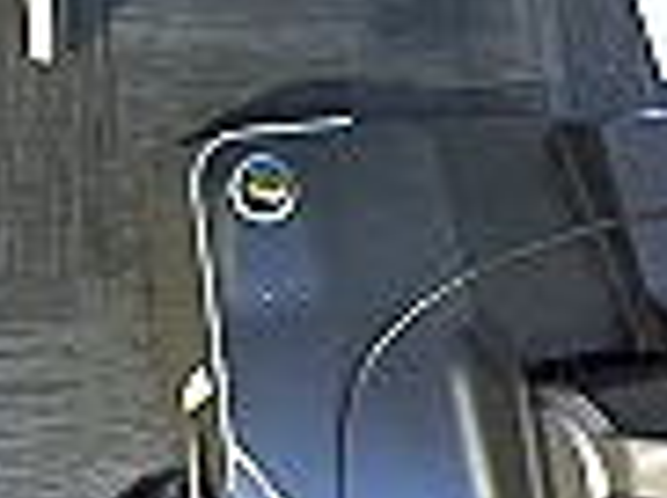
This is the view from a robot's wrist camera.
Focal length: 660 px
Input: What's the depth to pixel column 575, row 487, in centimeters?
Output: 50.0 cm
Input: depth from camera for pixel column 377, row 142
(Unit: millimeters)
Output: 587 mm
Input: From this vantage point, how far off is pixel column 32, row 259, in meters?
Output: 0.708 m
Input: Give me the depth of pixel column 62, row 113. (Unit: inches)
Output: 29.1 in
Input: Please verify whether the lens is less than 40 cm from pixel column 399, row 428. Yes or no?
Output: No
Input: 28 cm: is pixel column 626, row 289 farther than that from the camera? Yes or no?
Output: Yes
